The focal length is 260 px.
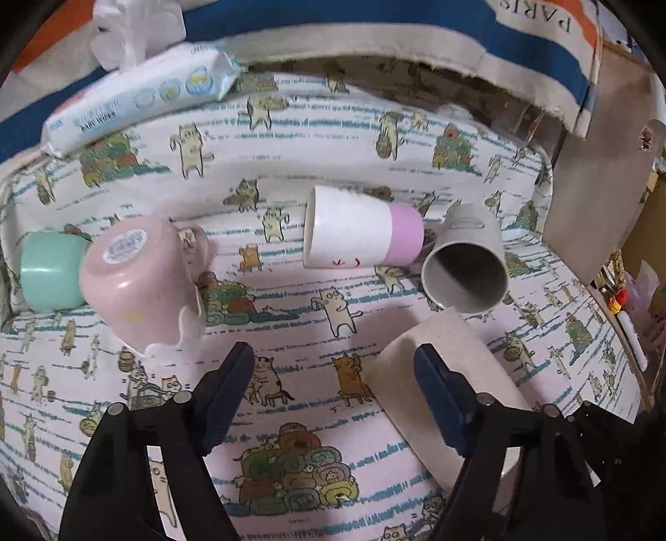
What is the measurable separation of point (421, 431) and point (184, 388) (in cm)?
16.9

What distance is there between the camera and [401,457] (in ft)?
0.46

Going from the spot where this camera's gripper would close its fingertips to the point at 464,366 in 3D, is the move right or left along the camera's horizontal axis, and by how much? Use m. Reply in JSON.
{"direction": "right", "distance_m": 0.073}

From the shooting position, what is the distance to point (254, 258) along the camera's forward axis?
0.26m

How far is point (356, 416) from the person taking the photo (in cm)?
16.2

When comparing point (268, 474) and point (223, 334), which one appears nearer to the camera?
point (268, 474)

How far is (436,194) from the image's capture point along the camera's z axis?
1.062 feet

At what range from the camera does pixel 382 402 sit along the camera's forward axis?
0.520 feet

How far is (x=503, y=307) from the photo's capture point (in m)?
0.25

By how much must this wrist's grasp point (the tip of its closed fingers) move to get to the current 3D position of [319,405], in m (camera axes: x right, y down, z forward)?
(-0.008, 0.056, 0.035)

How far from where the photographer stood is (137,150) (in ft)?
0.55

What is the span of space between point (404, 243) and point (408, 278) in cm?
4.8

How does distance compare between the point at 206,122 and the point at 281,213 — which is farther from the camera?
the point at 281,213

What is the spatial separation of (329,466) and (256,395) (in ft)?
0.24

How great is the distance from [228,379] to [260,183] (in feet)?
0.68

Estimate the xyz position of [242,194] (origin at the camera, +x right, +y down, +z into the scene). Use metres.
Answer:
(-0.092, -0.086, 0.243)

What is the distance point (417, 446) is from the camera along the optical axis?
0.434 ft

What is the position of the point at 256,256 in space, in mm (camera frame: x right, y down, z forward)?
(-80, -23, 262)

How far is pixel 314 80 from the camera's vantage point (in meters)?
0.26

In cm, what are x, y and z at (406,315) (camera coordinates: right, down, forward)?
(7.1, 3.5, 23.2)

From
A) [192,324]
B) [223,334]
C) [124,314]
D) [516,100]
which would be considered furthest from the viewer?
[516,100]

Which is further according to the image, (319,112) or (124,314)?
(319,112)

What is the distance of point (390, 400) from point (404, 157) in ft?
0.81

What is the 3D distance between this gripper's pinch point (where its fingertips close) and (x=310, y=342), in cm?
7.5

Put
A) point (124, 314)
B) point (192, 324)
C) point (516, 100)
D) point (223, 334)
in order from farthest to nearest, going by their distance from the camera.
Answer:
point (516, 100)
point (223, 334)
point (192, 324)
point (124, 314)

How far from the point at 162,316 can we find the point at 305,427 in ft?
0.40

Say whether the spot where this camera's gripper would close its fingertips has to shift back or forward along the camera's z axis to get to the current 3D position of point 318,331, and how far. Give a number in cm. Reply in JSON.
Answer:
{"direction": "forward", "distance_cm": 8.0}
